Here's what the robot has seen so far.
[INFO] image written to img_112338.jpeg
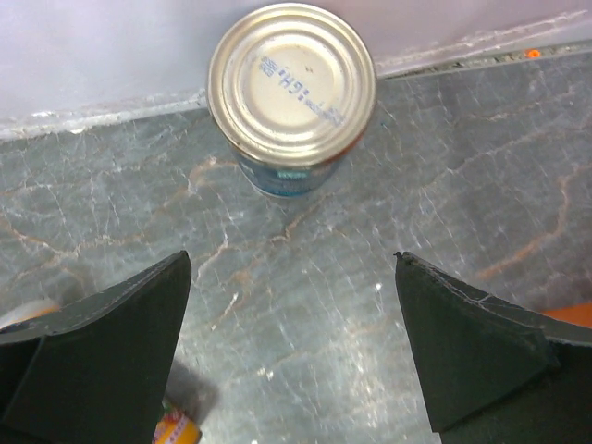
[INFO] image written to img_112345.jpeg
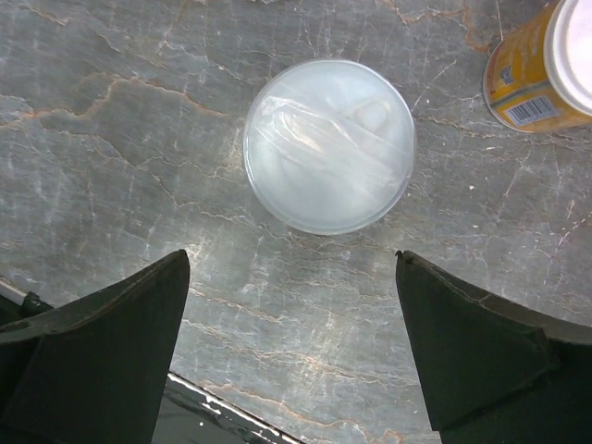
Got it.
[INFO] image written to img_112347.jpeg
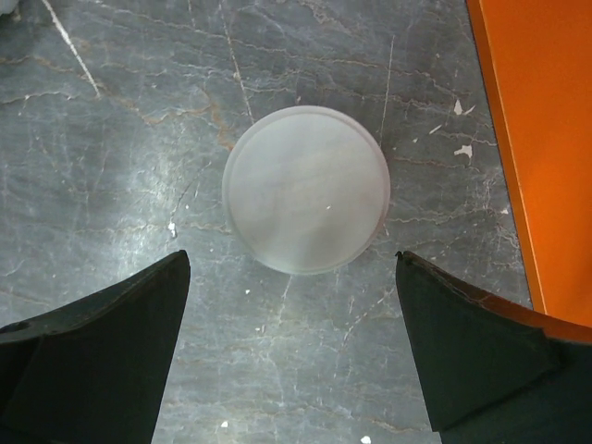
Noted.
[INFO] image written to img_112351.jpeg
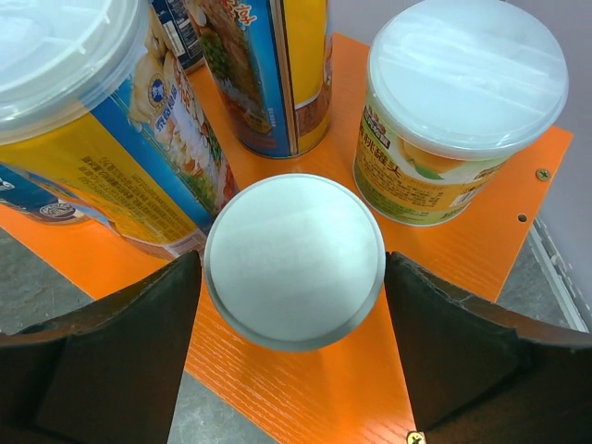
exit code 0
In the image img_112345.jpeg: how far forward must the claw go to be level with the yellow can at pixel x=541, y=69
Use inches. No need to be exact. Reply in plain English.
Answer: Estimated 3 inches.
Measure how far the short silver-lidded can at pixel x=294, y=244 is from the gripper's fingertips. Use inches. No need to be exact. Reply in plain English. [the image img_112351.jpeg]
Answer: 1 inch, roughly.
